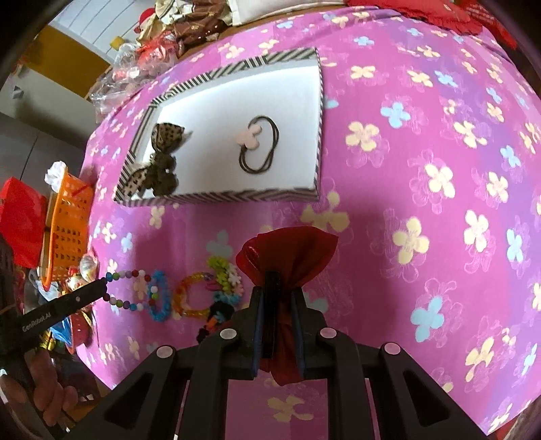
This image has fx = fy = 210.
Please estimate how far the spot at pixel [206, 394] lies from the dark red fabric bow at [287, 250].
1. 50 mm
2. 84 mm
2.
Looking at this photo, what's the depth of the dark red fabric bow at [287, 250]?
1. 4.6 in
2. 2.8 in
1.
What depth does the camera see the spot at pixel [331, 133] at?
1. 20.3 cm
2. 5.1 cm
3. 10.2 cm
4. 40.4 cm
1.
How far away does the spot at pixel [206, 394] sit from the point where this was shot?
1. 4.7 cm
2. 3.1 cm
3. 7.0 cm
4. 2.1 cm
1.
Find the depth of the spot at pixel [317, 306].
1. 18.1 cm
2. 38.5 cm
1.
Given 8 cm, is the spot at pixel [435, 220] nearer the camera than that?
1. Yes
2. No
2.
